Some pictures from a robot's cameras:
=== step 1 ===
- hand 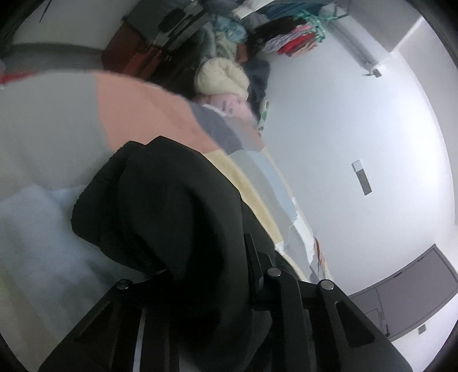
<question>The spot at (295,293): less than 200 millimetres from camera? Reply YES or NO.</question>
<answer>YES</answer>
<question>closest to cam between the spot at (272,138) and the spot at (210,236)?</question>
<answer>spot at (210,236)</answer>
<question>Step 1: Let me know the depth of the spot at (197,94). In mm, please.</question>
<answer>1188</answer>
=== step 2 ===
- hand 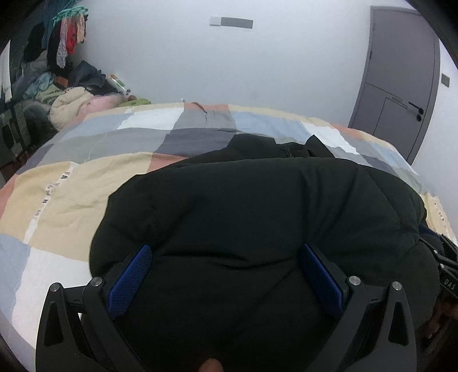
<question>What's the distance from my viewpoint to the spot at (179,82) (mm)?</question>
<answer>1288</answer>
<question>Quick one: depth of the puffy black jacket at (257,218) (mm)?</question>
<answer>112</answer>
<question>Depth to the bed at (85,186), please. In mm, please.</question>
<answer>244</answer>
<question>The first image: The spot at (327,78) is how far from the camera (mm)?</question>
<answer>1191</answer>
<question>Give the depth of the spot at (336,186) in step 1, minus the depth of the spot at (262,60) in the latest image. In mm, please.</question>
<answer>284</answer>
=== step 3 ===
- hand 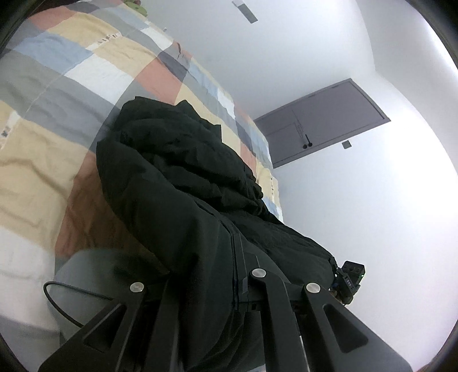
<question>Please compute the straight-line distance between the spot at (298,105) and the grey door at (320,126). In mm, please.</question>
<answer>501</answer>
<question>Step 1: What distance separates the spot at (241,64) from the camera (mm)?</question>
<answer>1156</answer>
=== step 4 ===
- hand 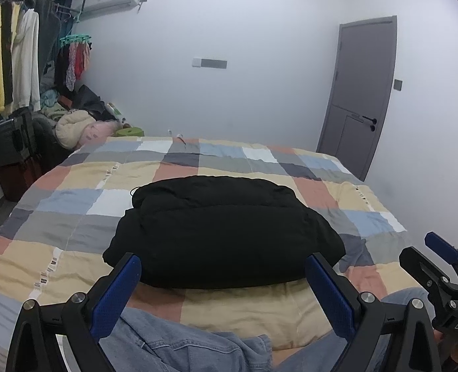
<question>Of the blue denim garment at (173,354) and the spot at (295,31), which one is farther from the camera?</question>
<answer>spot at (295,31)</answer>
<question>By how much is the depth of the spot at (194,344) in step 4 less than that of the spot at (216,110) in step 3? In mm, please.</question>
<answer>618</answer>
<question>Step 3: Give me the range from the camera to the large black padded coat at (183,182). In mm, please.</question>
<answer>211</answer>
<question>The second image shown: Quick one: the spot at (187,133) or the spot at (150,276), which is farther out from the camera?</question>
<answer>spot at (187,133)</answer>
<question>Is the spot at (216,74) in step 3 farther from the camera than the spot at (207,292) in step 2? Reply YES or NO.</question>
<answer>YES</answer>
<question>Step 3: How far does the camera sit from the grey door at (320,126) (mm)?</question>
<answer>1704</answer>
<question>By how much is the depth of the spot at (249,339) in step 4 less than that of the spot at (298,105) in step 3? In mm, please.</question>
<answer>1684</answer>
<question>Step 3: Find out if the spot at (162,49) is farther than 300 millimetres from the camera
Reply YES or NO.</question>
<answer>YES</answer>
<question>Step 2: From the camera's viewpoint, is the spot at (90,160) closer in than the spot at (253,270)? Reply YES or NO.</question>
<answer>NO</answer>
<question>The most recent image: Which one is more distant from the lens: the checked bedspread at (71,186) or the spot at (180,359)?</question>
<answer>checked bedspread at (71,186)</answer>
